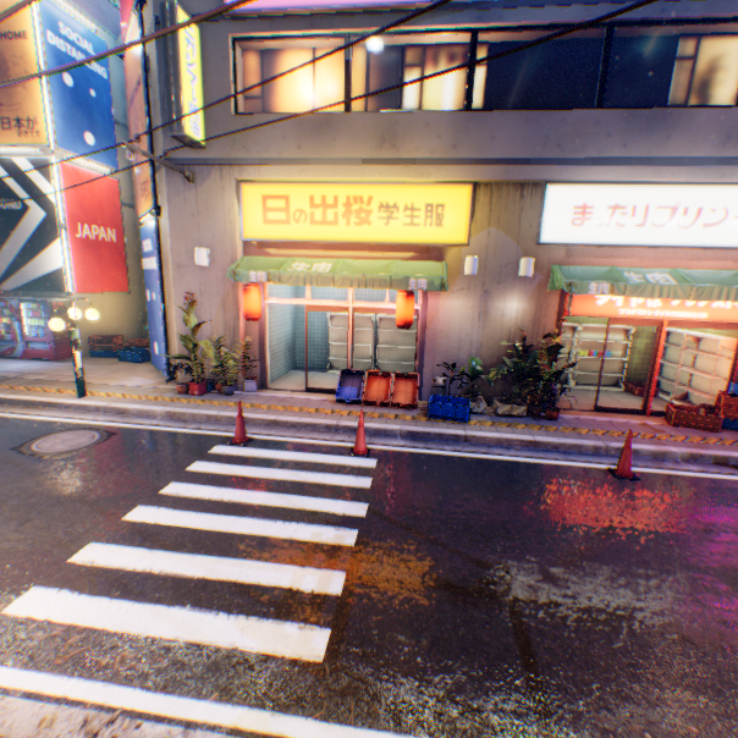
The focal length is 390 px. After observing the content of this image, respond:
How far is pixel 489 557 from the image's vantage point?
4751 mm

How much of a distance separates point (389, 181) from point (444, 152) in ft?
4.54

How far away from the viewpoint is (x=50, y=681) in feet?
10.4

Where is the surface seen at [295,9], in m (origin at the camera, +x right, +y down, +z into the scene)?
(-1.60, -7.80, 8.50)

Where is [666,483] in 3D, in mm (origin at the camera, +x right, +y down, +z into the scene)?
(5186, 1988, 6741)

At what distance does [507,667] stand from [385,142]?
958 cm

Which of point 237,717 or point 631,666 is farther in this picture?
point 631,666

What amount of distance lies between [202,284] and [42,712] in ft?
29.3

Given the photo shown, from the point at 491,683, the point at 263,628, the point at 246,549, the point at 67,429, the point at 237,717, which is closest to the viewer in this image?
the point at 237,717

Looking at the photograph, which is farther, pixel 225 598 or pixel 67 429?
pixel 67 429

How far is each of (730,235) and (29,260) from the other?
2017cm

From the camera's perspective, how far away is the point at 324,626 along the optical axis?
3.75 meters

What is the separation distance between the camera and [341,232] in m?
9.60

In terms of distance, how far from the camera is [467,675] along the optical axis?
3310mm

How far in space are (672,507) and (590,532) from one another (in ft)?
5.85

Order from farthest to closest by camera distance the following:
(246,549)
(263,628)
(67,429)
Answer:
(67,429)
(246,549)
(263,628)

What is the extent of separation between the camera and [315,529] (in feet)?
17.1

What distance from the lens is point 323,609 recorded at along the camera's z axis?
155 inches

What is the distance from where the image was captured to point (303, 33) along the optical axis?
8729mm

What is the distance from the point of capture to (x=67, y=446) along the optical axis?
7467 mm

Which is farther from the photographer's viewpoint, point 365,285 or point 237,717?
point 365,285

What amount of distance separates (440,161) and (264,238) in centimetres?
461

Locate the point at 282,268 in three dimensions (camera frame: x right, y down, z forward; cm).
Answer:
(-203, -239, 929)
